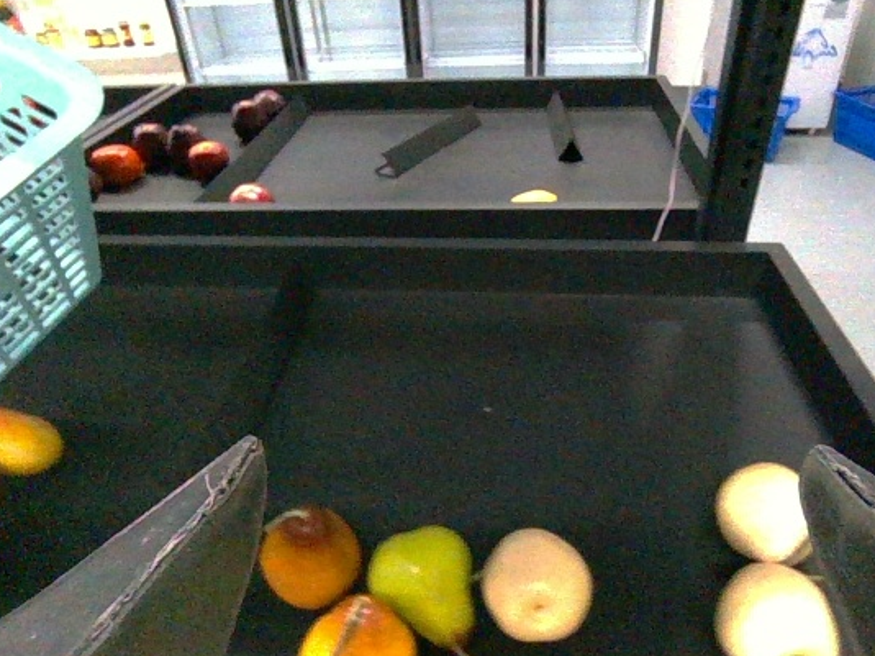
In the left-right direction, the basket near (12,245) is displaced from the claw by 28.0 cm left.
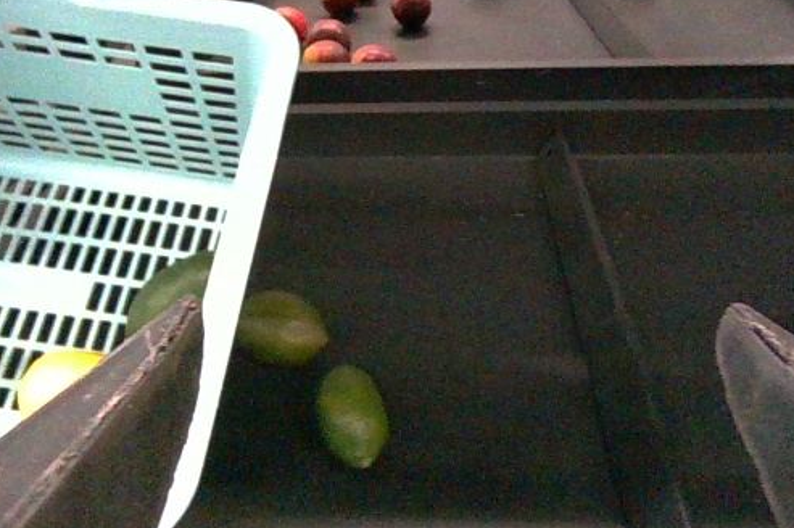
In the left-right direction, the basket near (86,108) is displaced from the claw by 24.0 cm left.
